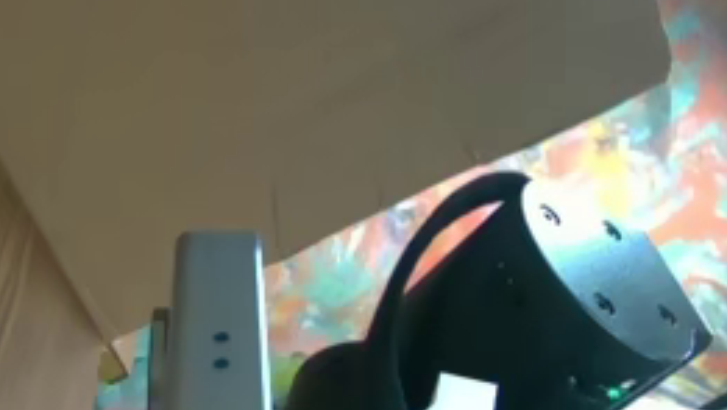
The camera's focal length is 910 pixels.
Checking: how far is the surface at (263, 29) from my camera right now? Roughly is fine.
It's roughly 0.87 m from the lens.

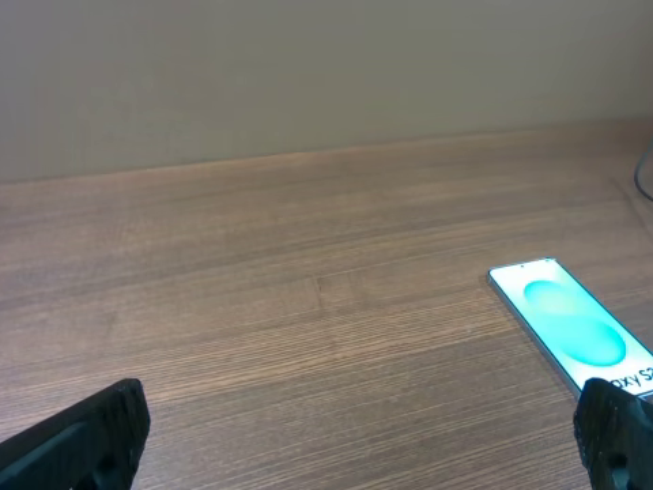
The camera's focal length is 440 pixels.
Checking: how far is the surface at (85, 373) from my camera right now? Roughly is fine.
It's roughly 0.32 m from the lens.

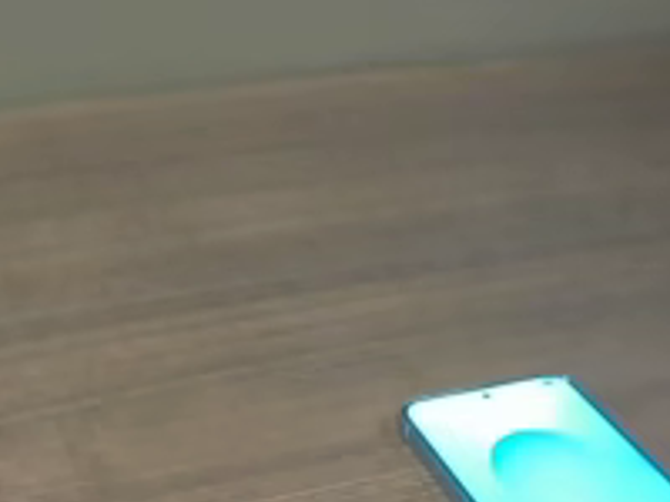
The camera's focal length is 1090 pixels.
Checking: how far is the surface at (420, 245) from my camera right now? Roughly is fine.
It's roughly 0.52 m from the lens.

